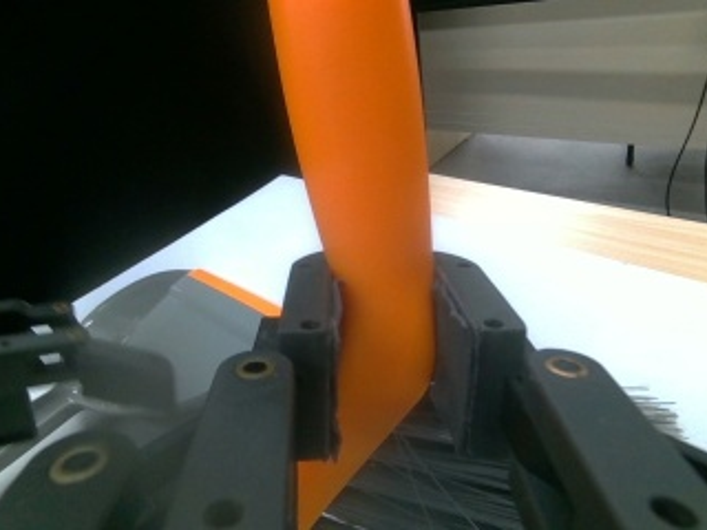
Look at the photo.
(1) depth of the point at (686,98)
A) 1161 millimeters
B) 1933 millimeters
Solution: A
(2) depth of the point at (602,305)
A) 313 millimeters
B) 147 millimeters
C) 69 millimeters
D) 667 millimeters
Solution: A
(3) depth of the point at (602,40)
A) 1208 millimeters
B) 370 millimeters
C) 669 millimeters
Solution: A
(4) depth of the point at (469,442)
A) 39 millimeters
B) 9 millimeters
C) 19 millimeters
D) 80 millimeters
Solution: D
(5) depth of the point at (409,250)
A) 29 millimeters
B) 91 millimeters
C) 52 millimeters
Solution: B
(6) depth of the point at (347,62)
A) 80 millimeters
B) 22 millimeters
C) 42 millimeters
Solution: A
